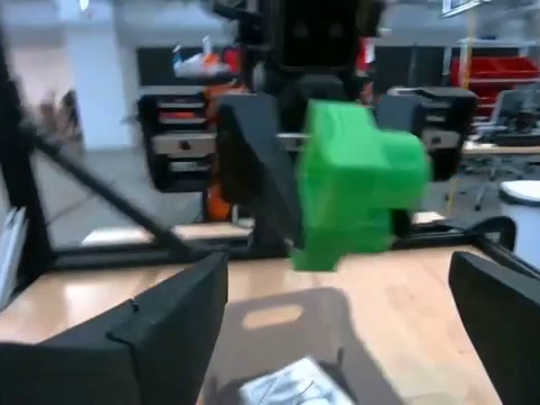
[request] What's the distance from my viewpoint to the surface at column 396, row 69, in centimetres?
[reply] About 442.9 cm.
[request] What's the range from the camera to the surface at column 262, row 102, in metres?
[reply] Close to 0.176 m.
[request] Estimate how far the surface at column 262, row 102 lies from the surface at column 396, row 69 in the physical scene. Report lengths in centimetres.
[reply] Estimated: 482.5 cm.
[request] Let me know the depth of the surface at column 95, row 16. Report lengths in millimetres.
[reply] Close to 4631 mm.
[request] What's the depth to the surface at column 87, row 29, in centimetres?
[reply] 466.7 cm from the camera.
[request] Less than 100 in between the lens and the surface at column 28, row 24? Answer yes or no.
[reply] No.
